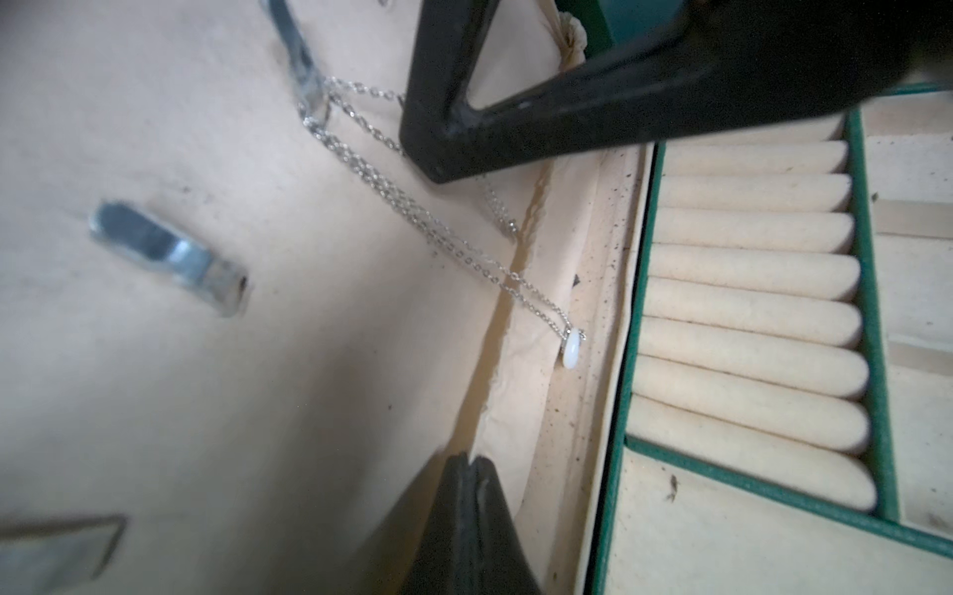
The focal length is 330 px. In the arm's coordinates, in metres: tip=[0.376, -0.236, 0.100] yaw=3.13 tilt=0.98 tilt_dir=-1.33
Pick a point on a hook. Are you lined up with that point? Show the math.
Hook: at (308, 98)
Where the gripper would land if it went straight down: (514, 475)
Offset right in the picture ≈ -0.013 m
Offset up in the picture ≈ 0.070 m
Picture right, in the arm's axes = (cos(yaw), sin(yaw)) = (cos(3.13), sin(3.13)) = (-1.000, 0.012)
Picture up, in the arm's axes = (-sin(yaw), cos(yaw)) = (-0.012, -1.000)
Move = offset right · picture right + offset up · picture up = -0.013 · (-1.000, 0.012) + 0.070 · (-0.012, -1.000) = (0.012, -0.070) m
Target = tip + move = (0.376, -0.236) + (0.012, -0.070) = (0.388, -0.306) m
Length of the move = √(0.012² + (-0.070)²) = 0.071 m
Lined up (within 0.02 m)? 0.071 ≥ 0.02, so no
